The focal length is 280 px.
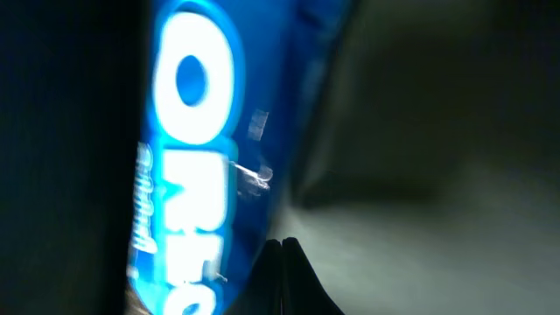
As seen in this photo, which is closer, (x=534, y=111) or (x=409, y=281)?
(x=534, y=111)

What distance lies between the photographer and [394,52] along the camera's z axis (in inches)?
3.48

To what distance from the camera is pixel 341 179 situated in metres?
0.10

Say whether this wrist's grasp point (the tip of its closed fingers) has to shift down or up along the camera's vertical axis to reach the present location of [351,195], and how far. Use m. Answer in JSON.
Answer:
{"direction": "up", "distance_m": 0.020}

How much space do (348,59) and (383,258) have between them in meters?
0.08

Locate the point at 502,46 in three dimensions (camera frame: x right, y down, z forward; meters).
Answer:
(0.066, -0.032, 0.082)

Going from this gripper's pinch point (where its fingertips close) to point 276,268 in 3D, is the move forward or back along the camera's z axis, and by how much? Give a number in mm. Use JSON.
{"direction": "back", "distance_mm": 23}

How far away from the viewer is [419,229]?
0.10 meters

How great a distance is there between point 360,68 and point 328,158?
32mm

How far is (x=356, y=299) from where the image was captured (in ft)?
0.39

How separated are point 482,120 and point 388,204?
0.04 metres

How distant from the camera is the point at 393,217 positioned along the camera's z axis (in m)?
0.10

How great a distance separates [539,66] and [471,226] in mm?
55

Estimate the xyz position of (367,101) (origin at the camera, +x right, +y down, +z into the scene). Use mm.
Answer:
(30, -18, 94)

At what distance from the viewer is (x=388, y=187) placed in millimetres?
101

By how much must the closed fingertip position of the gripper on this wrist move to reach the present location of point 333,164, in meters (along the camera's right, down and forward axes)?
(0.021, -0.032, 0.008)

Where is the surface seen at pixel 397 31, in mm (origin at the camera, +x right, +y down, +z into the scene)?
(37, -38, 87)

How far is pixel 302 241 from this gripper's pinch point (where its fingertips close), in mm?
22

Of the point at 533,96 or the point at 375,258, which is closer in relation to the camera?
the point at 533,96

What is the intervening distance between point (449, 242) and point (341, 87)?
6.9cm

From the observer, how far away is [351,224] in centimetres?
10.9

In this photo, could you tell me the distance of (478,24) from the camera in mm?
82

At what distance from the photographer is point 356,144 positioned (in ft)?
0.33

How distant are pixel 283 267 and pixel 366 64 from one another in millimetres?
67
